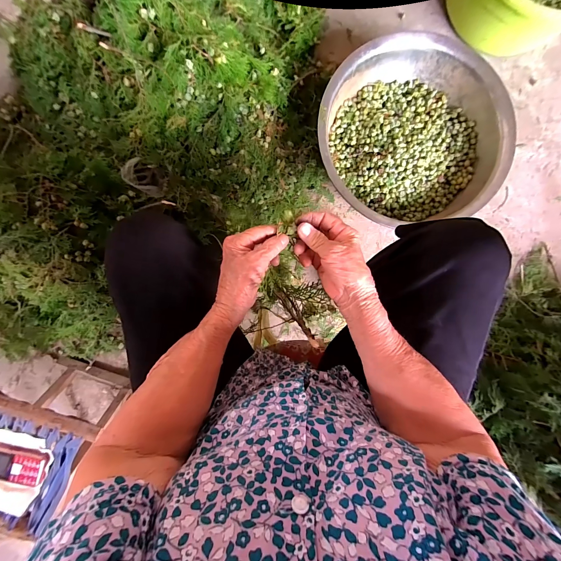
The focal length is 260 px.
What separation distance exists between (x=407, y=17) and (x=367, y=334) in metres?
0.936

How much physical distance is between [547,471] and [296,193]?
2.869 ft

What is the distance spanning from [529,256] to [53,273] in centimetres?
117.7

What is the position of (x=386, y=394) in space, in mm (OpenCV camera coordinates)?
(120, 129, 288)

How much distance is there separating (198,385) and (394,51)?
0.797 m

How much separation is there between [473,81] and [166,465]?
0.933 metres

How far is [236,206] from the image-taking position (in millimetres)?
694

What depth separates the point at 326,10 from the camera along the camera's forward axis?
71.4 centimetres

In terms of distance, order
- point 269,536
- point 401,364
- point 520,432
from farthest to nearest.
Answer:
point 520,432 > point 401,364 > point 269,536

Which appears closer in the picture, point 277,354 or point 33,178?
point 277,354

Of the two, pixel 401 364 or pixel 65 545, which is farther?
pixel 401 364

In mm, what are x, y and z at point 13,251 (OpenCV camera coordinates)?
(-546, -59, 544)

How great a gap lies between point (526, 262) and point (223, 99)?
2.899ft

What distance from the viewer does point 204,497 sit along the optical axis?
0.188m

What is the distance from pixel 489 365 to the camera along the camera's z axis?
672 mm

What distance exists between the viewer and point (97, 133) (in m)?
0.596

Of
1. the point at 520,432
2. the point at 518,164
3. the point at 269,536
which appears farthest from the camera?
the point at 518,164

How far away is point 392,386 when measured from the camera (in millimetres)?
282

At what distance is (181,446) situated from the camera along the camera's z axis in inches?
10.59

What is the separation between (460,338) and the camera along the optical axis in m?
0.293

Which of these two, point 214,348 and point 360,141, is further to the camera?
point 360,141

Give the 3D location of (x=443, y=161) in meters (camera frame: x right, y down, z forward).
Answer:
(0.407, -0.296, 0.646)

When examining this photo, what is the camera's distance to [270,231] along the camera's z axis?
0.327 metres
